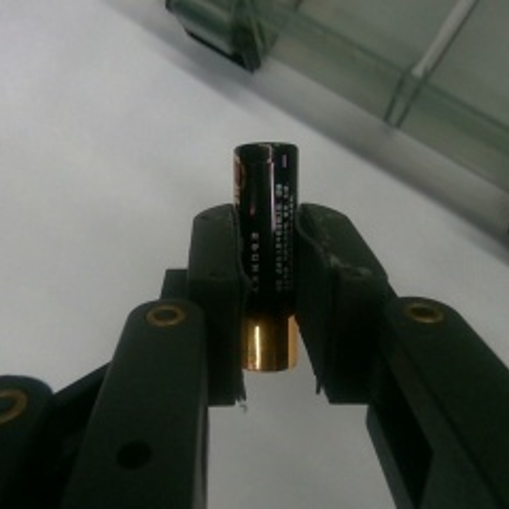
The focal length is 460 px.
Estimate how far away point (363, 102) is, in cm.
14.6
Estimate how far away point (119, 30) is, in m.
0.162
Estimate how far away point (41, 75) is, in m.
0.168
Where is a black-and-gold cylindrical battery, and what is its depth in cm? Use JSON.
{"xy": [266, 162], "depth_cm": 8.4}
